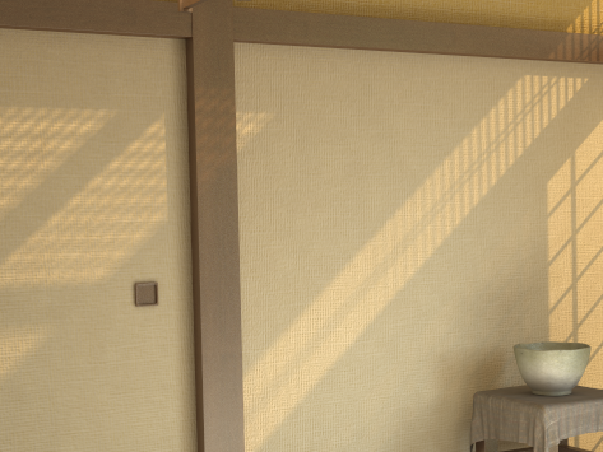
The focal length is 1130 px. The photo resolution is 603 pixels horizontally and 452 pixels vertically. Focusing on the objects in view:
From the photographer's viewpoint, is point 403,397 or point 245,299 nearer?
point 245,299

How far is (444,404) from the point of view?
18.0 feet

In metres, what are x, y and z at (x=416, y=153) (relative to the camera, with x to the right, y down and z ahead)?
(0.55, -0.35, 5.41)

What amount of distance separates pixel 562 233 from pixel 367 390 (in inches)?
54.8

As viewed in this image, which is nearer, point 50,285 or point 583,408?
point 50,285

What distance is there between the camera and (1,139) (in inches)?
177

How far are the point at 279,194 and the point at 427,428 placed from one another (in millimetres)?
1380

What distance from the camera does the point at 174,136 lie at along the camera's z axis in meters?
4.85

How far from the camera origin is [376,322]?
17.4 feet

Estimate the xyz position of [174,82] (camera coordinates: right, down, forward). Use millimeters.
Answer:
(-541, -610, 4846)

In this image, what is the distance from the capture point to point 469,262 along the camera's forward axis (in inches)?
219

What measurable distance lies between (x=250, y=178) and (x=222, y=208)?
0.23 meters

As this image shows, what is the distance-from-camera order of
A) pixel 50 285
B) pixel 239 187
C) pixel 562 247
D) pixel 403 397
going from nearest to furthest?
pixel 50 285 < pixel 239 187 < pixel 403 397 < pixel 562 247

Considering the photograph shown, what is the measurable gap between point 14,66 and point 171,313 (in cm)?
120

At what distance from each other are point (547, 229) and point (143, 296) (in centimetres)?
220

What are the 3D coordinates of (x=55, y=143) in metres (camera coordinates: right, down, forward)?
(-0.99, -0.33, 4.61)

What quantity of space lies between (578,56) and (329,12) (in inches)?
56.1

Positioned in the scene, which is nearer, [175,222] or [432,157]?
[175,222]

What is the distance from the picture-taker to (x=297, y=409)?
5.11 m

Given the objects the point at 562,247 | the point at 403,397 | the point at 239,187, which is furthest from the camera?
the point at 562,247

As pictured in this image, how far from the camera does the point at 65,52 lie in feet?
15.2

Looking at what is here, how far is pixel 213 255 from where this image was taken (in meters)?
4.84

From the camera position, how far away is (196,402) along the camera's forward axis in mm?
4872
